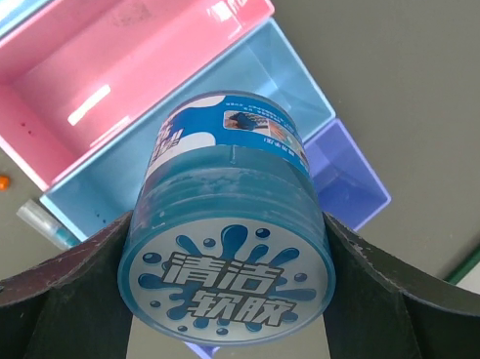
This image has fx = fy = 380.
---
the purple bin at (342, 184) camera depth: 31.1 centimetres
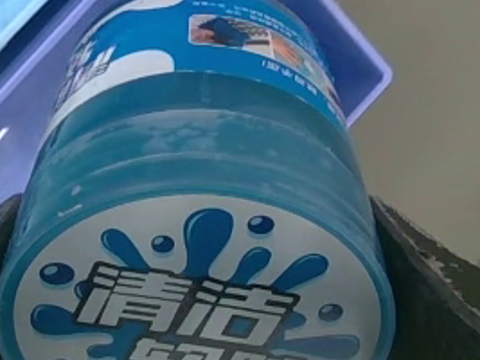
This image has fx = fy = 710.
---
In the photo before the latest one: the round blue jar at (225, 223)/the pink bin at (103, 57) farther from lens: The pink bin
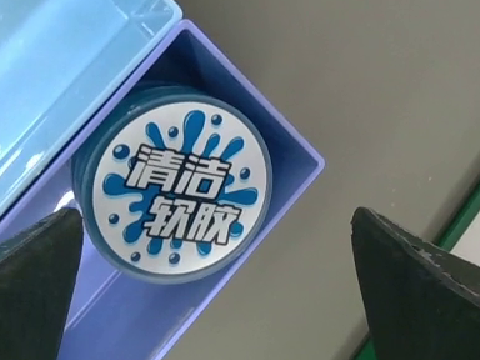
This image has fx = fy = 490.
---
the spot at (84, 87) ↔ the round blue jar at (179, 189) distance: 7.3 centimetres
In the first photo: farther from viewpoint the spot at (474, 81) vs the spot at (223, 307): The spot at (474, 81)
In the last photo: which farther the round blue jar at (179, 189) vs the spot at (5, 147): The spot at (5, 147)
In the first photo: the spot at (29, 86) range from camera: 26.0 centimetres
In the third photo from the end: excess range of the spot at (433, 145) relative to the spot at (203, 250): 24.1 centimetres
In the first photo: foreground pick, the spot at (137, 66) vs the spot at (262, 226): The spot at (262, 226)
